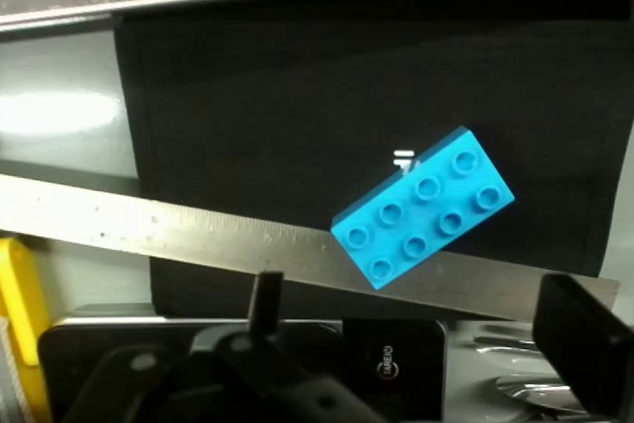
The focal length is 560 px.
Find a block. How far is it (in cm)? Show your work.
Location: (422, 207)
Edges: (349, 256), (491, 161)
Size in the image = sqrt((491 - 349)**2 + (256 - 161)**2) = 171 px
Actual size ~ 6.9 cm
Distance = focal length * actual size / size in the image = 560 * 6.9 / 171 = 22.6 cm
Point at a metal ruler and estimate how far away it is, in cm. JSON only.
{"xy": [204, 234], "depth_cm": 24.6}
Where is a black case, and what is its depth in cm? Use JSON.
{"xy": [263, 128], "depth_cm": 23.9}
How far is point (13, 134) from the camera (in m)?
0.263
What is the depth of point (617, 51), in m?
0.224
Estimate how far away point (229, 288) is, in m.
0.259
